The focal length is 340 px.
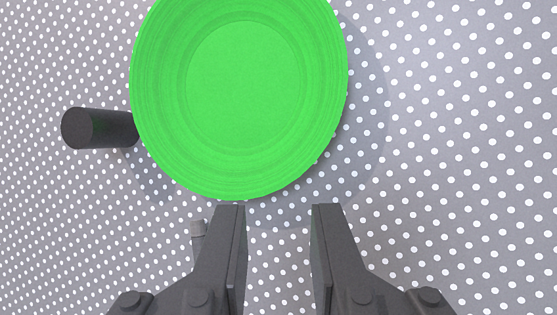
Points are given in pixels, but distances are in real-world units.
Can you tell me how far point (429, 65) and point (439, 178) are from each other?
6.7cm

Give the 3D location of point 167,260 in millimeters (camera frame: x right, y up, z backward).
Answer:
(-88, -81, -272)

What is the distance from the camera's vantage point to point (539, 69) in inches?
7.30

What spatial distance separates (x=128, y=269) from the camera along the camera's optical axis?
285mm

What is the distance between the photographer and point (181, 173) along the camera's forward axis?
0.238 metres

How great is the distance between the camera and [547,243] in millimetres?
189

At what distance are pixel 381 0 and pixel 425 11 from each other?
2.7 centimetres

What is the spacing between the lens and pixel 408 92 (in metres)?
0.207

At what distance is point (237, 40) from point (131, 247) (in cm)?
18.6

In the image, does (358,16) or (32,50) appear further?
(32,50)

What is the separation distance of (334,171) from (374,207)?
3.4cm

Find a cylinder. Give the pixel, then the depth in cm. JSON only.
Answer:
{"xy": [98, 128], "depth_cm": 23.4}

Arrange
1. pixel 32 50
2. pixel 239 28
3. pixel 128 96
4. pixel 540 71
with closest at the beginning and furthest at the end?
pixel 540 71, pixel 239 28, pixel 128 96, pixel 32 50

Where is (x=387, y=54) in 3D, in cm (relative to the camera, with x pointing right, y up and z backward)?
(6.7, 6.3, -21.0)

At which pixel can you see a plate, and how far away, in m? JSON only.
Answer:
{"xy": [238, 91], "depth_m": 0.239}

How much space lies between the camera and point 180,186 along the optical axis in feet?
0.865

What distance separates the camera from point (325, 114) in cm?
20.6

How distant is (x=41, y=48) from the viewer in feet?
0.993
